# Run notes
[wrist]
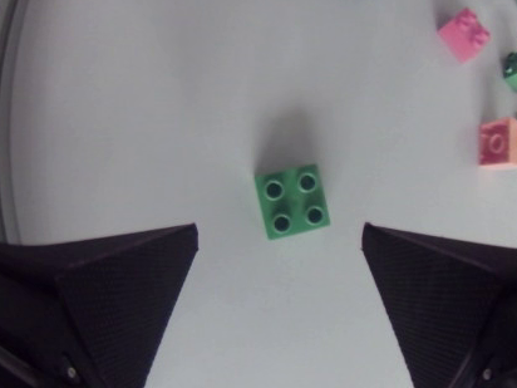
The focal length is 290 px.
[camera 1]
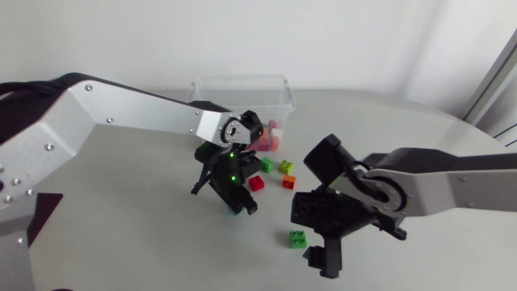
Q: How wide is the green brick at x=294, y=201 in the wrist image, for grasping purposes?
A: Around 3.1 centimeters
